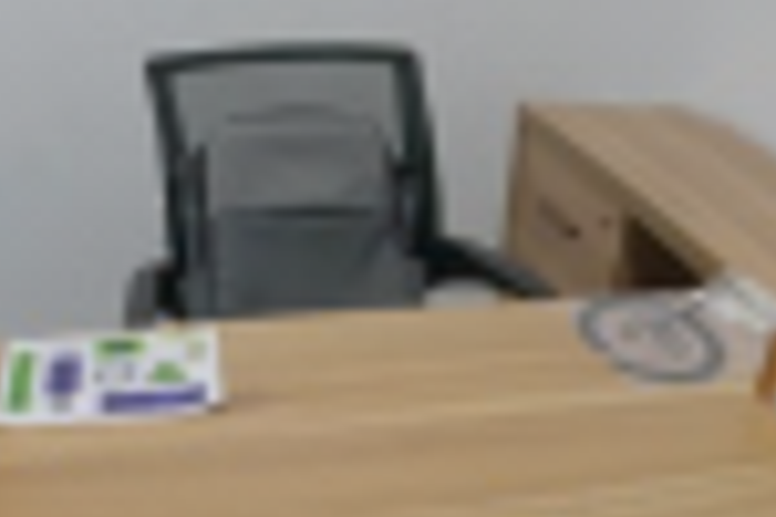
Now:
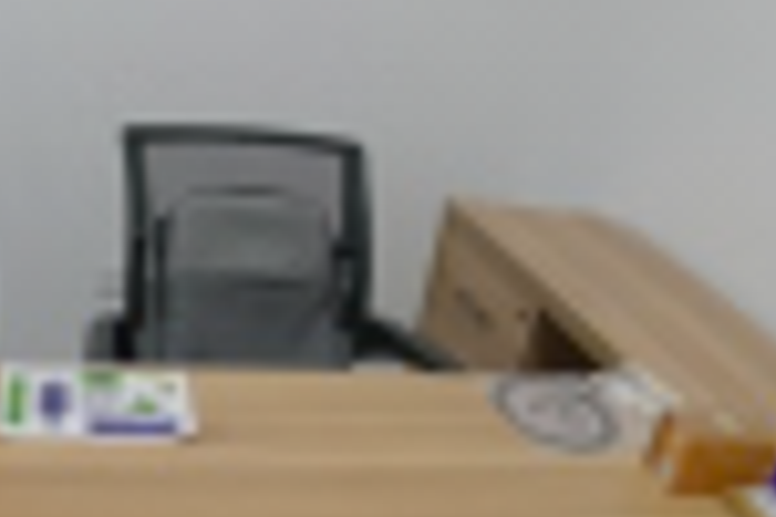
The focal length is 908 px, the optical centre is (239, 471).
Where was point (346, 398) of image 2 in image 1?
[404, 341]
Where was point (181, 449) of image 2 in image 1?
[208, 422]
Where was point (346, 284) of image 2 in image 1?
[411, 206]
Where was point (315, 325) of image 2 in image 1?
[379, 255]
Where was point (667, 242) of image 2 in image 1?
[760, 134]
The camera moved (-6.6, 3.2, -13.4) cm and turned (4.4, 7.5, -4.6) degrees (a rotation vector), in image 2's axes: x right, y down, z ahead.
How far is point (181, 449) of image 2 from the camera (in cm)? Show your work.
Same point in image 1: (208, 422)
Lens distortion: small
With the camera's turn undone = (208, 422) rotated by (-4.4, -7.5, 4.6) degrees = (89, 484)
Parallax in x = 89 - 181 = -92 px
Pixels from centre = 89 - 239 = -150 px
Depth = (focal length × move right - pixels from centre × move ahead) / parallax = (908 × (-6.6) - (-150) × (-13.4)) / (-92) = (-5992.8 - 2010) / (-92) = -8002.8 / (-92) = 87.0 cm
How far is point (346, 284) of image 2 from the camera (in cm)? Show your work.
Same point in image 1: (411, 206)
Lens distortion: too large to triangulate
Estimated depth ≈ 148.2 cm
